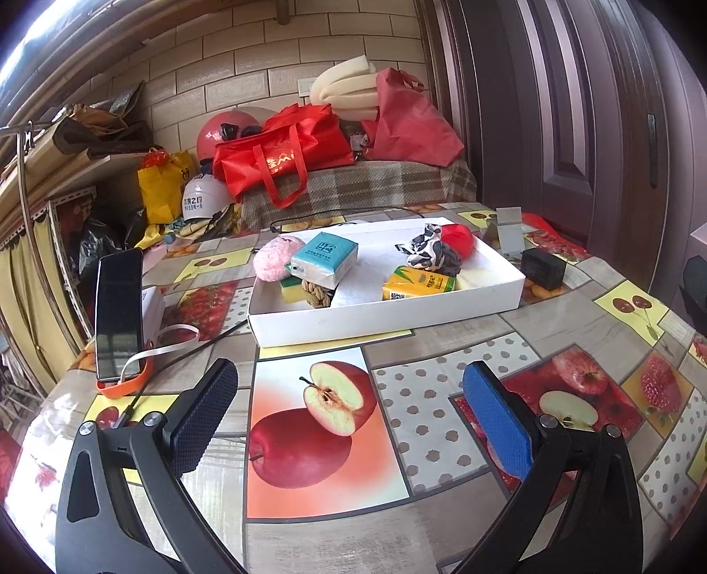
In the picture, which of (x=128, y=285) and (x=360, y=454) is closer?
(x=360, y=454)

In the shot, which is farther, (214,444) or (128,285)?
(128,285)

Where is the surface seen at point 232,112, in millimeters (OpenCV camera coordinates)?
(-408, -613, 732)

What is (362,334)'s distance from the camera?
0.267 metres

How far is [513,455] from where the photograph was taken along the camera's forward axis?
2.37 inches

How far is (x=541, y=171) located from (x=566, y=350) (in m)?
0.765

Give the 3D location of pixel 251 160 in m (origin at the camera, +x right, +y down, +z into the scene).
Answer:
(-0.282, -0.367, 0.682)

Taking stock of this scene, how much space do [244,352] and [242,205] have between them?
2.045 ft

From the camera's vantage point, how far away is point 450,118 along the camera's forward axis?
800 millimetres

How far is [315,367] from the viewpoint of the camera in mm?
240

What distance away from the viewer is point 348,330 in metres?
0.262

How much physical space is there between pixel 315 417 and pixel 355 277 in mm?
163

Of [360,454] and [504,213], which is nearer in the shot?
[360,454]

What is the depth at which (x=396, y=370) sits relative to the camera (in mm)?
228

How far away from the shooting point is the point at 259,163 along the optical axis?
68.0cm

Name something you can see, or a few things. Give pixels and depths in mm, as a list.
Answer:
- patterned cloth (424,247): 311 mm
- phone (119,314): 229 mm
- yellow pack (418,285): 289 mm
- pink puff (276,258): 303 mm
- table (442,349): 244 mm
- black box (542,267): 308 mm

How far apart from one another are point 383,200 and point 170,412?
0.799 m

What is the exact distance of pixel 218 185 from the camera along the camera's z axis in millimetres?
791
